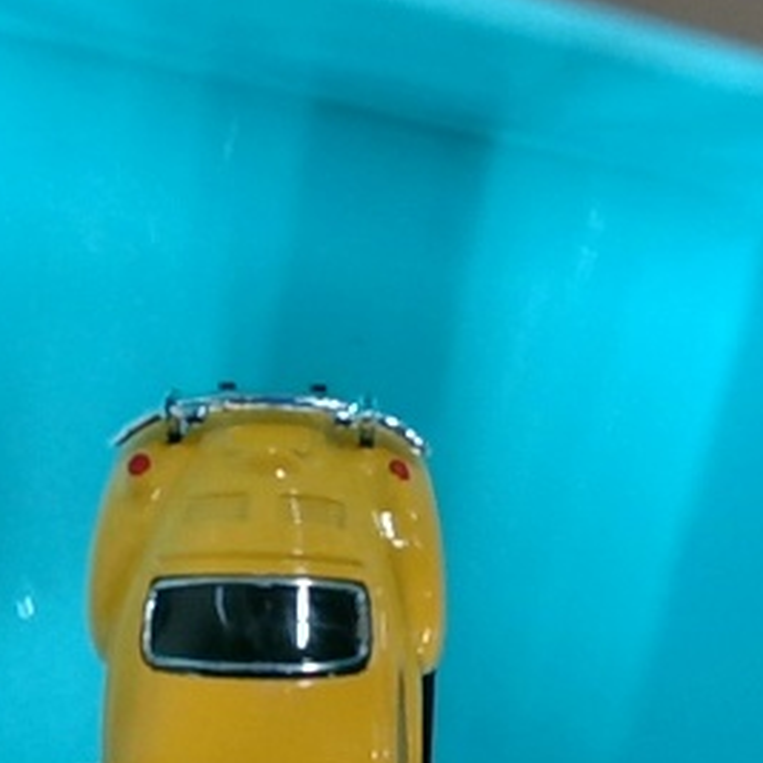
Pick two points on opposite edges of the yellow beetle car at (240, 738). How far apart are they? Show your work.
Actual size ≈ 3.9 cm
Opposite edges: (104, 738), (424, 738)
Apparent size = 424 − 104 = 320 px
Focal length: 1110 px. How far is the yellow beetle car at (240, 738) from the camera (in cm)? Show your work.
Depth = focal length × actual size / apparent size = 1110 × 3.9 / 320 = 13.5 cm
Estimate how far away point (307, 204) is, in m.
0.216
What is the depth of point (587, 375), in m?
0.246
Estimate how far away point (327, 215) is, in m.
0.218
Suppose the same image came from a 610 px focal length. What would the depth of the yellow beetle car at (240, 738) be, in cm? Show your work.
Depth = focal length × actual size / apparent size = 610 × 3.9 / 320 = 7.4 cm
